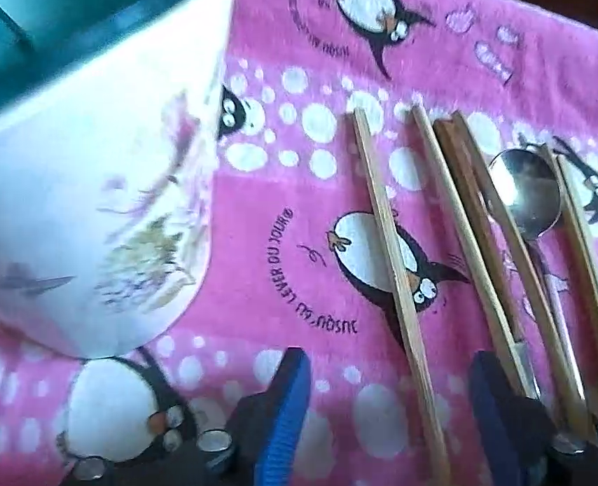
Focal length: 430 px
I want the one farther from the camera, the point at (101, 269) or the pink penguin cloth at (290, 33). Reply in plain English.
The pink penguin cloth at (290, 33) is the more distant one.

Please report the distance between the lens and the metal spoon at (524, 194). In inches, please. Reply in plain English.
The depth is 6.7 in.

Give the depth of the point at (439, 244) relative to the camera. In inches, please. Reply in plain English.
Around 6.4 in.

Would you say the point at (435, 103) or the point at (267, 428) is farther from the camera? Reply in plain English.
My answer is the point at (435, 103).

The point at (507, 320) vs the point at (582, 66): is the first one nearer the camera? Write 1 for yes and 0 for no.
1

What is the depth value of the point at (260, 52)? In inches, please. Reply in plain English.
Roughly 8.1 in.

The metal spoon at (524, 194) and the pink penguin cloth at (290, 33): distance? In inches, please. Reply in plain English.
Close to 5.5 in.

